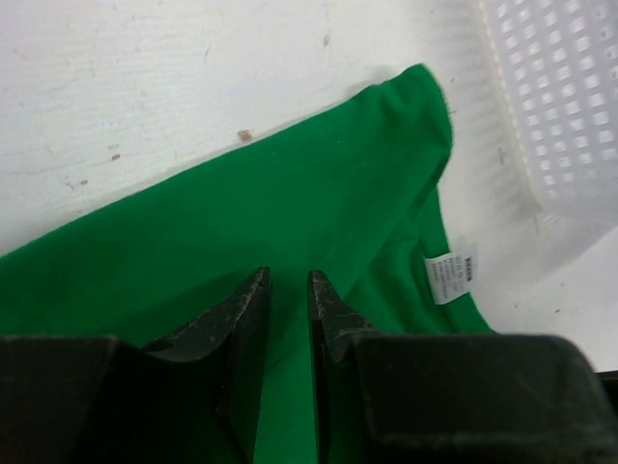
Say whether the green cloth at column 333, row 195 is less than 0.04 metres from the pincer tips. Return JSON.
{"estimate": false}
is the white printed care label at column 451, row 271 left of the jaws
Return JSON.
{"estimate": false}
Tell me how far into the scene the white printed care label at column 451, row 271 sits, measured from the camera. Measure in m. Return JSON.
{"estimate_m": 0.216}
